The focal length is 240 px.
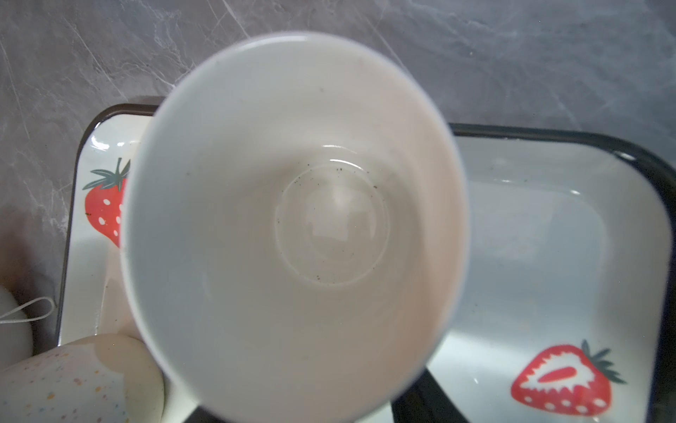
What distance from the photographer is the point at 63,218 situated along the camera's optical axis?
0.208 m

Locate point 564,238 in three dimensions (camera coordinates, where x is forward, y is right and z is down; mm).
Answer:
(114, 113, 15)

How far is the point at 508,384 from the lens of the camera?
4.72 inches

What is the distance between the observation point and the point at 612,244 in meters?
0.109

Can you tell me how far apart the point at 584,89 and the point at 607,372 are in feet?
0.411

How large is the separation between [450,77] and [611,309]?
130 mm

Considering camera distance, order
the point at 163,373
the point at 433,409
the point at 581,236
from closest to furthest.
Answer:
the point at 433,409, the point at 581,236, the point at 163,373

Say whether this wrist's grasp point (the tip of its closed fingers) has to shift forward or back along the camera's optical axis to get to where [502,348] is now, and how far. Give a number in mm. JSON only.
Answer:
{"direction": "forward", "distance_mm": 26}

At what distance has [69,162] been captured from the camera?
0.208 metres

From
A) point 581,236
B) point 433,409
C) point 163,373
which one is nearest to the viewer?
point 433,409

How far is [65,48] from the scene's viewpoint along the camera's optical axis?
8.36 inches

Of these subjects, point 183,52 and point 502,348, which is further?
point 183,52

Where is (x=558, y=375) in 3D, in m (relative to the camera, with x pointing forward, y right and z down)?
(0.114, 0.110, 0.077)

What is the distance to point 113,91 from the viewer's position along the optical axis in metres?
0.197

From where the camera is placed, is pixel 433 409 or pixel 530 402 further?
pixel 530 402

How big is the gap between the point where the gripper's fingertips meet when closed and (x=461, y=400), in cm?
9.0

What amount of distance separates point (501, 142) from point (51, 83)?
14.18 inches

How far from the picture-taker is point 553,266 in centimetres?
11.6

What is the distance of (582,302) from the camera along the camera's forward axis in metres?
0.112

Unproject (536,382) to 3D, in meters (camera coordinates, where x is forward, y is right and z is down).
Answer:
(0.117, 0.102, 0.082)

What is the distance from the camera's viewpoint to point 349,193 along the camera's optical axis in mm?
135

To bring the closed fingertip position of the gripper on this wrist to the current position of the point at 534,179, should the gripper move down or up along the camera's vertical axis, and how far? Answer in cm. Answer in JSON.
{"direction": "up", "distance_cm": 6.2}

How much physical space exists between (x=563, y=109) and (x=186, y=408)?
0.287 m

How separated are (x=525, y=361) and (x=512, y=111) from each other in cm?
11.9

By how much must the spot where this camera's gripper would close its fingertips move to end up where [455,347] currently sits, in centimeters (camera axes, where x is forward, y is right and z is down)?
(3.2, 6.8, 2.1)

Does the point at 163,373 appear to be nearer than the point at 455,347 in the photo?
No
